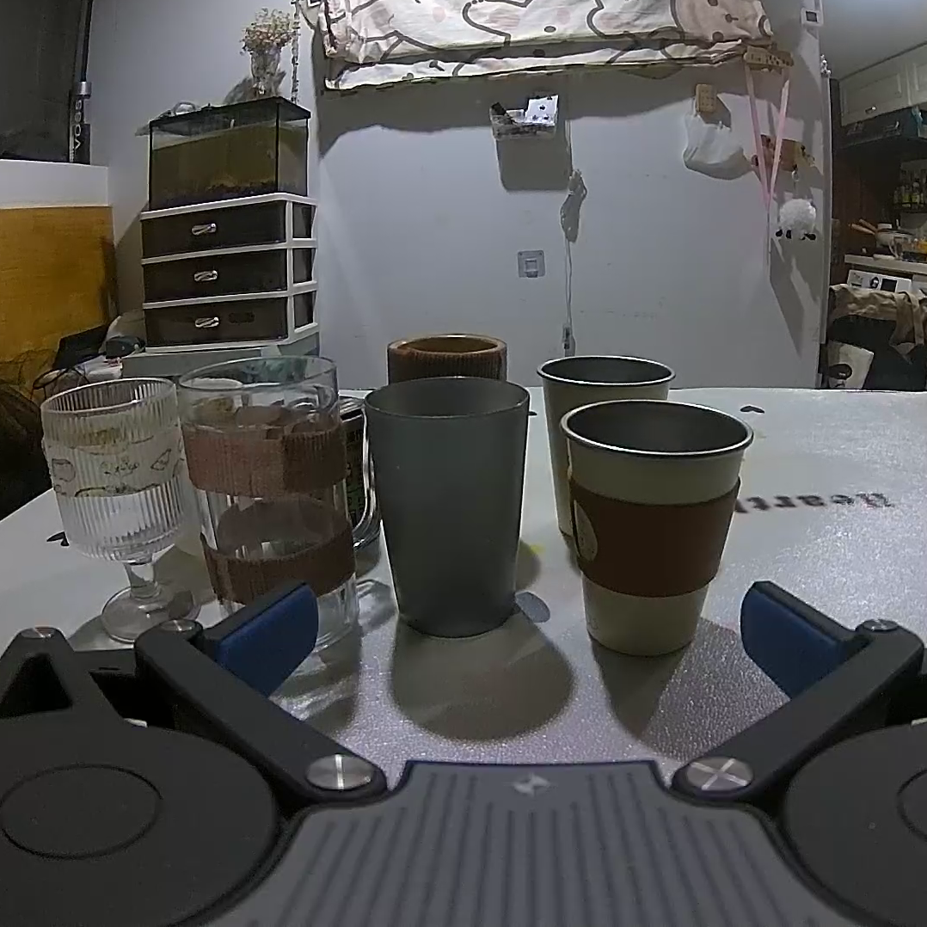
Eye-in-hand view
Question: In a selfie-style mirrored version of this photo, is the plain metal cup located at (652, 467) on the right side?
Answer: no

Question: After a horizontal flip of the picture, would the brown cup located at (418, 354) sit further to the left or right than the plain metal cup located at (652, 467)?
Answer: right

